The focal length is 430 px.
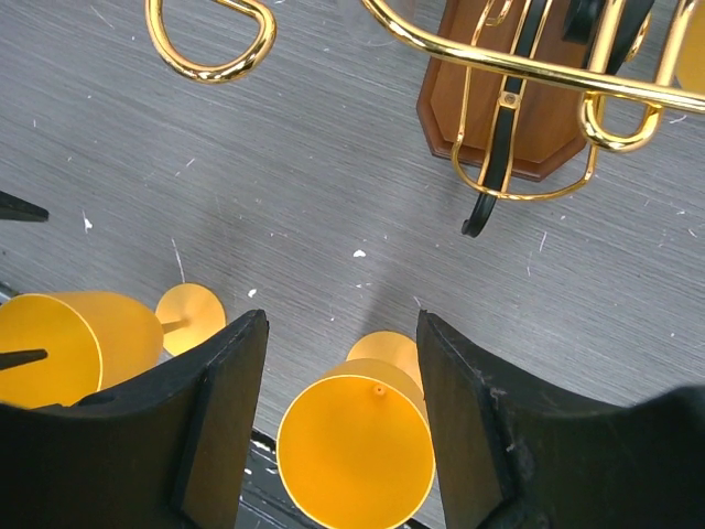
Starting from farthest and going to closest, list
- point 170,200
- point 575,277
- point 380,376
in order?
point 170,200, point 575,277, point 380,376

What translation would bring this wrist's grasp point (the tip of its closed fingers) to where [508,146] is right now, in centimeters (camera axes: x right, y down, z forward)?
(11.3, -10.2, 14.5)

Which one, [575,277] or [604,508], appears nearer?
[604,508]

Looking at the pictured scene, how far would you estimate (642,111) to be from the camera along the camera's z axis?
0.34 metres

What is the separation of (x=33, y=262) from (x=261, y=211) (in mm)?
258

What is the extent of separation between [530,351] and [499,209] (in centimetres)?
12.0

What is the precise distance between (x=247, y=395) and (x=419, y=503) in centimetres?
13.9

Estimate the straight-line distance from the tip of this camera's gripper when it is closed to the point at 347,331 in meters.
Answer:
0.24

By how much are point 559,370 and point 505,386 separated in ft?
1.03

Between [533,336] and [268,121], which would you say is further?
[268,121]

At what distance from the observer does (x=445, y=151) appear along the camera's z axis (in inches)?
14.01

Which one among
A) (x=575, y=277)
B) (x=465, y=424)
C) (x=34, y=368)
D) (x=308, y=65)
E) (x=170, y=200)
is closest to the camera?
(x=465, y=424)

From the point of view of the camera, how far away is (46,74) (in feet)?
1.44

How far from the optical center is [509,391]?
79 mm

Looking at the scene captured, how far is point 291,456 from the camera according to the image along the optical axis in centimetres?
23.4

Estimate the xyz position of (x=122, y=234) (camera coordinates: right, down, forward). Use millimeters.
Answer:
(-222, -35, 427)

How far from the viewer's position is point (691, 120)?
33.2 cm

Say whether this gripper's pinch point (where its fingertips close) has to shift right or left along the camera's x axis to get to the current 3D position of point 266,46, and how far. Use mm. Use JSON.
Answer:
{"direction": "left", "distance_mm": 19}

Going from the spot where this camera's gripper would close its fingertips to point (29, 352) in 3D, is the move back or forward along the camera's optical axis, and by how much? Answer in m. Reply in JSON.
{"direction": "forward", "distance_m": 0.096}

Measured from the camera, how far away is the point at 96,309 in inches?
10.36

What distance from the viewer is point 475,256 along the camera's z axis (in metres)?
0.36

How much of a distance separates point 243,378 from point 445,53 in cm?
9.8

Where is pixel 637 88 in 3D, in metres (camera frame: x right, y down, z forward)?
(0.063, -0.039, 0.093)

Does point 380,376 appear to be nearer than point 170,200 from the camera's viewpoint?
Yes

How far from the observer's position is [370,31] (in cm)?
37.6

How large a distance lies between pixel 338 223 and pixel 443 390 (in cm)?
28.8

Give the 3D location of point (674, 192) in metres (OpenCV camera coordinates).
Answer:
(0.257, -0.061, 0.336)
